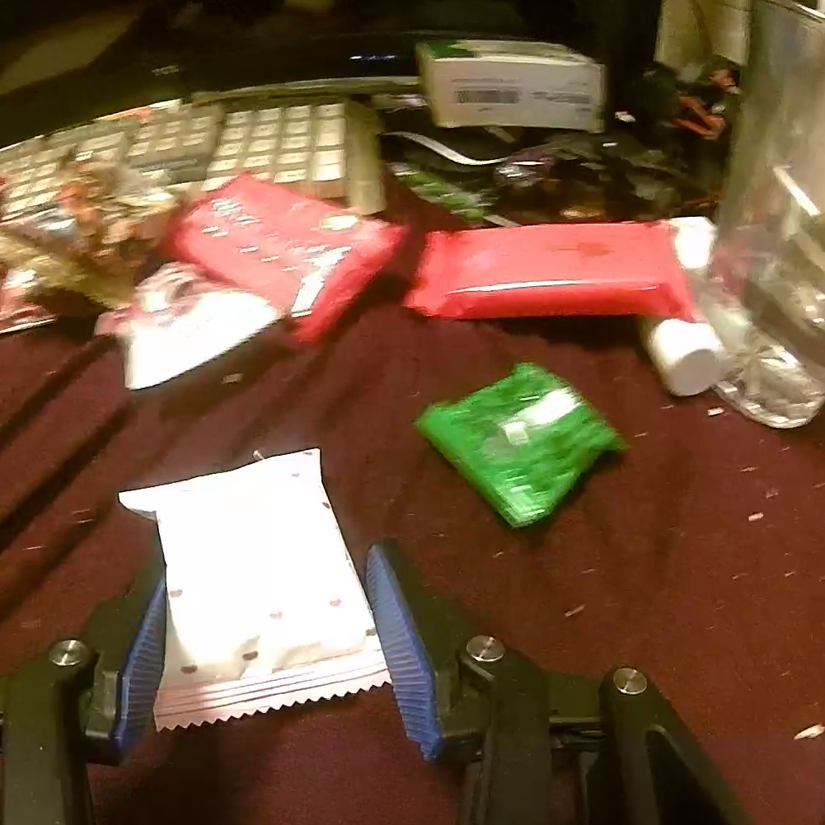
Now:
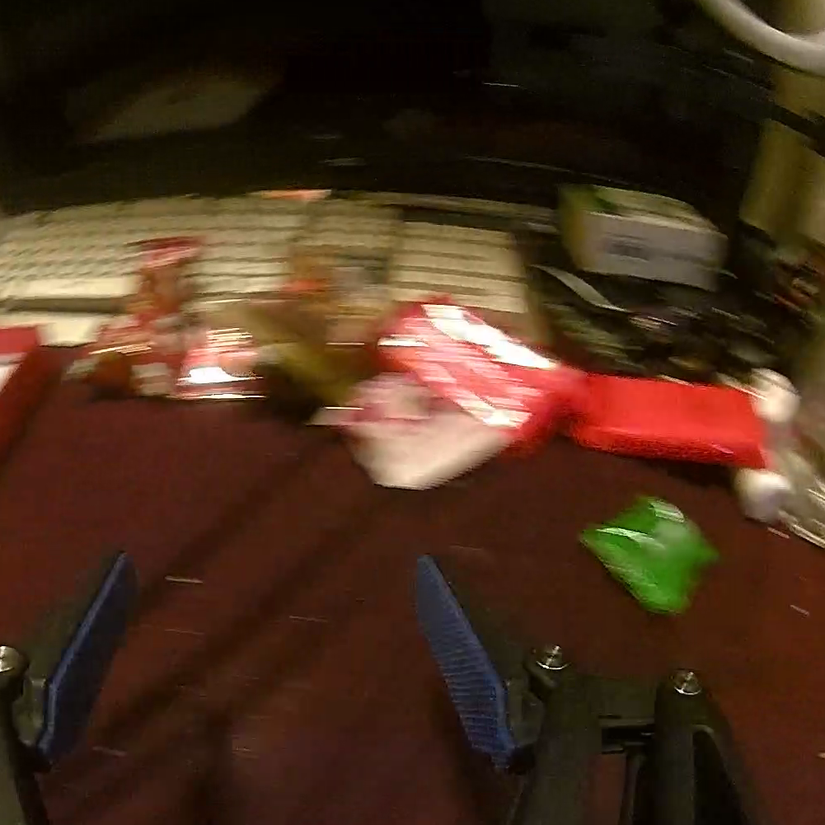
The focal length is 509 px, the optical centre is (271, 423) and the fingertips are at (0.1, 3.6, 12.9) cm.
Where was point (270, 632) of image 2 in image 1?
[2, 567]
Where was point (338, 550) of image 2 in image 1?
[82, 468]
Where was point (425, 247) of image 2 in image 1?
[250, 133]
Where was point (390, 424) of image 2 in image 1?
[152, 317]
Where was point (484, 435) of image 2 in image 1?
[263, 315]
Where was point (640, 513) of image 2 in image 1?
[501, 394]
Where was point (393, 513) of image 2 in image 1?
[151, 419]
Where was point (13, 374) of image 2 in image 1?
out of view
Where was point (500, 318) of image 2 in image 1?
[323, 188]
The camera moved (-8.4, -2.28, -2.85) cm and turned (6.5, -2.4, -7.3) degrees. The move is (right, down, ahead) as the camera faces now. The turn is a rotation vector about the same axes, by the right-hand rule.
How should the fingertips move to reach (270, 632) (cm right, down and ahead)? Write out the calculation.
In image 1: (2, 567)
Lens distortion: too large to triangulate
Depth: about 16.7 cm
Right of the camera: about 0.0 cm
Down from the camera: about 7.3 cm
Offset = (right, down, depth) - fingertips = (0.0, 7.3, 16.7) - (0.1, 3.6, 12.9) = (-0.1, 3.7, 3.8) cm
Between the fingers? no
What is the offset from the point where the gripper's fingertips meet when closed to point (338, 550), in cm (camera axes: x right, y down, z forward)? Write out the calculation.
In image 1: (82, 468)
Lens distortion: small
With the camera's turn undone = (82, 468) rotated by (-6.5, 2.4, 7.3) degrees = (96, 503)
Disparity in x = 96 - 338 = -242 px
Pixels from centre = 96 - 271 = -175 px
Depth = (focal length * move right - pixels from centre * move ahead) / disparity = (509 * (-8.4) - (-175) * (-2.85)) / (-242) = (-4275.6 - 498.75) / (-242) = -4774.35 / (-242) = 19.7 cm
Right of the camera: about 2.7 cm
Down from the camera: about 5.1 cm
Offset = (right, down, depth) - fingertips = (2.7, 5.1, 19.7) - (0.1, 3.6, 12.9) = (2.6, 1.5, 6.8) cm
Between the fingers? no
